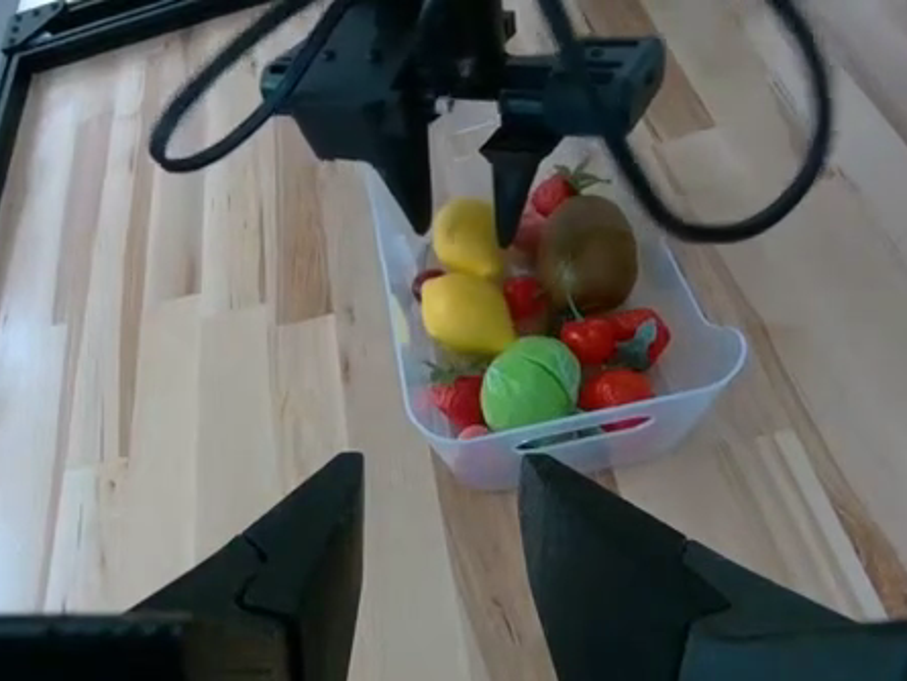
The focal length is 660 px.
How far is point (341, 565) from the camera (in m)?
0.079
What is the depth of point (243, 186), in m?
0.483
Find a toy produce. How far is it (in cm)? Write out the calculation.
Position in the image: (532, 376)
Edges: (484, 383), (577, 383)
Span in the image = 577 - 484 = 93 px
Real span: about 4.3 cm
Depth = focal length * real span / span in the image = 660 * 4.3 / 93 = 30.5 cm
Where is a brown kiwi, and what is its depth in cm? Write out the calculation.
Position in the image: (590, 245)
Edges: (587, 196), (587, 310)
Span in the image = 310 - 196 = 114 px
Real span: about 6.1 cm
Depth = focal length * real span / span in the image = 660 * 6.1 / 114 = 35.3 cm
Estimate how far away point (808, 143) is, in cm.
36.2
